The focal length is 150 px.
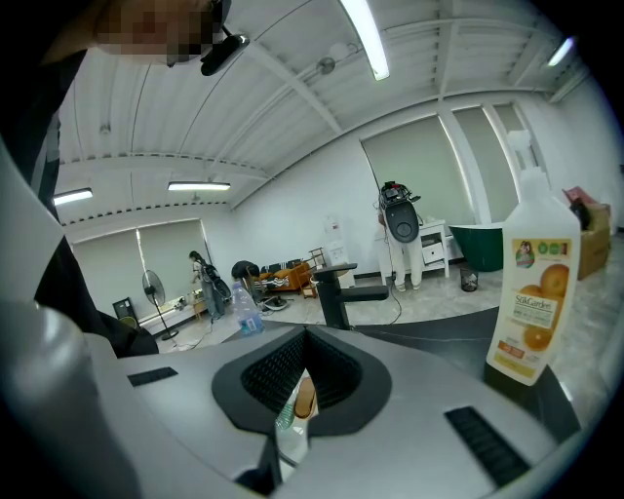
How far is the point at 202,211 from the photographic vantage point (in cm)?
346.1

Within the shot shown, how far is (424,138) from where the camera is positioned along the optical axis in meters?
1.666

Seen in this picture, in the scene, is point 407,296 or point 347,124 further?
point 347,124

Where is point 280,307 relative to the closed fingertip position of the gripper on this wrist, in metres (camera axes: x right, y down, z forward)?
(-0.460, 0.842, 2.270)

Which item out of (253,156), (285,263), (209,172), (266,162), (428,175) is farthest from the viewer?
(285,263)

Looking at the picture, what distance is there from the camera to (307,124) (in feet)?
6.300

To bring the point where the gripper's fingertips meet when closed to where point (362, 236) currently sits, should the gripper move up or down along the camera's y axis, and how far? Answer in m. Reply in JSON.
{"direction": "up", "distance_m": 0.377}

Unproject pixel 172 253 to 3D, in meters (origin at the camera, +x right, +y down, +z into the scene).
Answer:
(-3.355, -0.016, 2.864)

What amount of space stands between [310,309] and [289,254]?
160.5 centimetres

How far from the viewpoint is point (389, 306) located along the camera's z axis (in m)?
1.541

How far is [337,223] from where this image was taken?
2.453 metres

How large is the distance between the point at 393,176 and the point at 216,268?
179.60 inches

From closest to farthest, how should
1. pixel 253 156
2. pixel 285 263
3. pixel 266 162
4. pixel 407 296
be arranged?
pixel 407 296
pixel 253 156
pixel 266 162
pixel 285 263

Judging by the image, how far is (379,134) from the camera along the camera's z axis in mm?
1998

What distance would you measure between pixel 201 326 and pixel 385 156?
466.7 centimetres

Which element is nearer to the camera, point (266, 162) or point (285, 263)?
point (266, 162)

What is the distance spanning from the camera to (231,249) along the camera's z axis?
4.040 metres

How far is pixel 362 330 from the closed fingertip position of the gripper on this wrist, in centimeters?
30.5

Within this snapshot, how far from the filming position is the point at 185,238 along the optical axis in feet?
10.446

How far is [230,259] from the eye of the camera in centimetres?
397.8

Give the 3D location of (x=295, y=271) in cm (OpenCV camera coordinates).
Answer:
(-23.7, 33.2, 283.9)

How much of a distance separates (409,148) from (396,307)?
2491 millimetres

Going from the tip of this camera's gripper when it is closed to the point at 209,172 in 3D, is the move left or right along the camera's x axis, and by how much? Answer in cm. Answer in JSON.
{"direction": "left", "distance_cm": 168.1}

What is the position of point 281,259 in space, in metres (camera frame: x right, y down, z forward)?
(-0.657, 0.130, 3.561)

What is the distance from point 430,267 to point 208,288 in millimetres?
3999

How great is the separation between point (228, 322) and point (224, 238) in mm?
2483
